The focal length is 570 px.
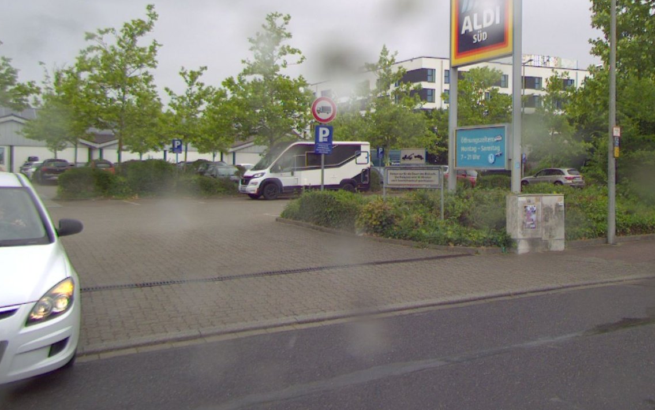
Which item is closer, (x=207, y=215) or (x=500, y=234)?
(x=500, y=234)

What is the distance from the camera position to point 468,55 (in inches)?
488

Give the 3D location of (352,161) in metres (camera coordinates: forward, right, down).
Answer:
(28.22, 1.29, -2.07)

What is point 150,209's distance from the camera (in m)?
17.8

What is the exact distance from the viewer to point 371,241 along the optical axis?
35.1ft

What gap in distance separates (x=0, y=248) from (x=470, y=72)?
35967 millimetres

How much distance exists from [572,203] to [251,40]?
2109 cm

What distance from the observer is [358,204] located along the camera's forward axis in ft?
38.7

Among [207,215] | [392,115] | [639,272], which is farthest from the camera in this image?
[392,115]

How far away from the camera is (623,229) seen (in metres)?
11.7

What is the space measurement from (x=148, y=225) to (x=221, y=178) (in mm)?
16734

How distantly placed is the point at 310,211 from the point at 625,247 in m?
6.66

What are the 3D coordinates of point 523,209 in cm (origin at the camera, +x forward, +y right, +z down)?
(1010, 359, 9)

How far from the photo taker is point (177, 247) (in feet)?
32.7

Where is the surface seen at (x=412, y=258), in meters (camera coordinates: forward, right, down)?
(9.21, 1.38, 0.83)

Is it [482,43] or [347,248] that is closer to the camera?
[347,248]

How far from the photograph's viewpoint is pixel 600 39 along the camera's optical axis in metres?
20.2

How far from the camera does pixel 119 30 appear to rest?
1047 inches

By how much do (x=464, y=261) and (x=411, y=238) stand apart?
5.10 feet

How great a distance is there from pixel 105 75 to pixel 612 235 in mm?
21614

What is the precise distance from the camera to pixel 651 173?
15.1 meters

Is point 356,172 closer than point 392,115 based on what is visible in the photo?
Yes

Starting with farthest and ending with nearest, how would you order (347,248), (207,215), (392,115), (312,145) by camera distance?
(392,115)
(207,215)
(312,145)
(347,248)
